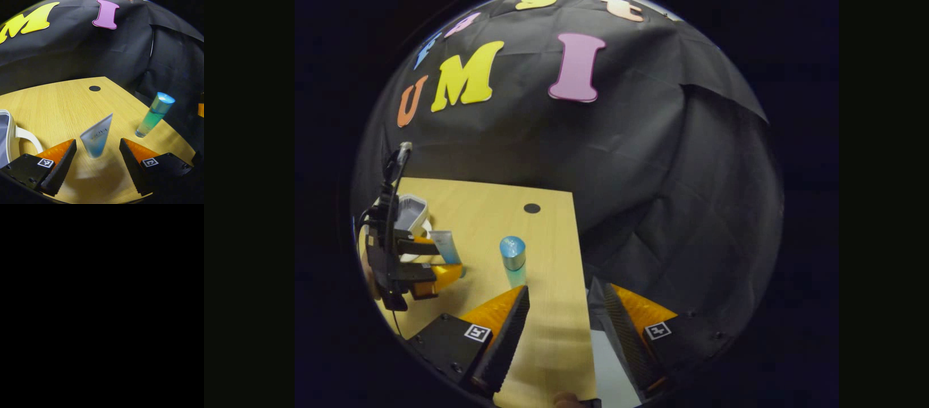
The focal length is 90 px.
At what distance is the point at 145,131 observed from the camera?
19.8 cm

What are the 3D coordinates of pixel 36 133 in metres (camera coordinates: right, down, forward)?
(-0.177, 0.096, 0.181)

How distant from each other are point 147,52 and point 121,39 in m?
0.29

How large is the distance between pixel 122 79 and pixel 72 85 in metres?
0.36

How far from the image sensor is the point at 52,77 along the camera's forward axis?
1.240 ft

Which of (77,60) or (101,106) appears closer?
(101,106)

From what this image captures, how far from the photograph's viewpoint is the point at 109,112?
0.945 feet

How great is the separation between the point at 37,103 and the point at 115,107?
0.962 ft

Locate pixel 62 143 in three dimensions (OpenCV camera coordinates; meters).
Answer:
(-0.061, 0.073, 0.115)

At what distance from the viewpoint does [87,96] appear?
34.6 centimetres

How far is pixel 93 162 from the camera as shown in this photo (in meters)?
0.15

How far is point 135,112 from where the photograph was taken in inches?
11.83

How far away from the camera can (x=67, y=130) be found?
0.692 feet

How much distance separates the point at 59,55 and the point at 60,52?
0.53 inches

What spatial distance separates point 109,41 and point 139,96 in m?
0.54

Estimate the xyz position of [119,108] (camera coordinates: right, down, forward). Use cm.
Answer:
(6.4, 2.4, 31.2)

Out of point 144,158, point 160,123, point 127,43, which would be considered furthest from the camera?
point 127,43

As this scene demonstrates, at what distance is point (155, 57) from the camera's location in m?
0.54

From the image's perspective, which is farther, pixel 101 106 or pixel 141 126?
pixel 101 106

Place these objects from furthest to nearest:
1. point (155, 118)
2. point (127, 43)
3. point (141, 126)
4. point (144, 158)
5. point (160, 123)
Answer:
point (127, 43), point (160, 123), point (141, 126), point (155, 118), point (144, 158)

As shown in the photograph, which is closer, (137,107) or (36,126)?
(36,126)

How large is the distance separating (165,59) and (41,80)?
822mm

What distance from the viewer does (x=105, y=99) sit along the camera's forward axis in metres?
0.35
